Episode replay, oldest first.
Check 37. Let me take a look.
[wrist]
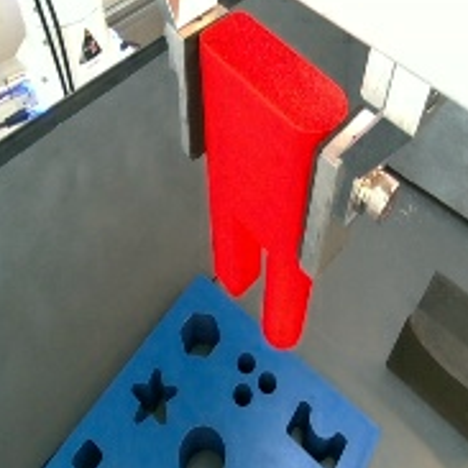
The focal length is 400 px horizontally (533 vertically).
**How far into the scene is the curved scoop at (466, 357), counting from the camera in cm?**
45.2 centimetres

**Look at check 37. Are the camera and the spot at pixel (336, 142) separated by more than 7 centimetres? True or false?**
true

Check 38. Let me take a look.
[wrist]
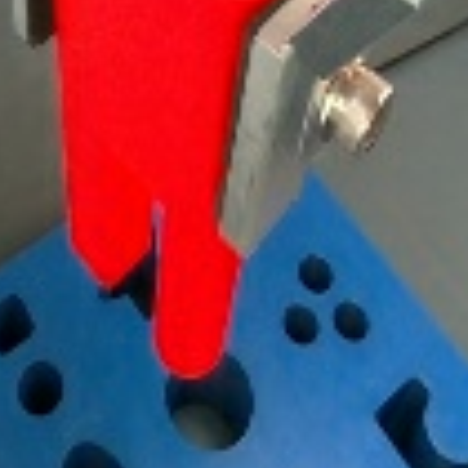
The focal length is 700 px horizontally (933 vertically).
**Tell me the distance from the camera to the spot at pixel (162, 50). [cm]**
12.8 centimetres

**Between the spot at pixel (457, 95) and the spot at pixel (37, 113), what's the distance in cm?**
30.8 centimetres

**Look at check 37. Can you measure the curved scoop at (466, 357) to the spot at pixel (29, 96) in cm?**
66.1 centimetres

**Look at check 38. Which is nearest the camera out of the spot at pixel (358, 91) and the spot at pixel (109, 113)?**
the spot at pixel (358, 91)

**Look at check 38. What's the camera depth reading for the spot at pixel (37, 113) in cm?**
40.3 centimetres

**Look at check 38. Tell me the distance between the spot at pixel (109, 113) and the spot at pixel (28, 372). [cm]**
21.1 centimetres

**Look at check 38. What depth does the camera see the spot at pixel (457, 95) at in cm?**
54.2 centimetres

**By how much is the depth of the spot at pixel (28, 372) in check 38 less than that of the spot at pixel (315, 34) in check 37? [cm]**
27.6 centimetres

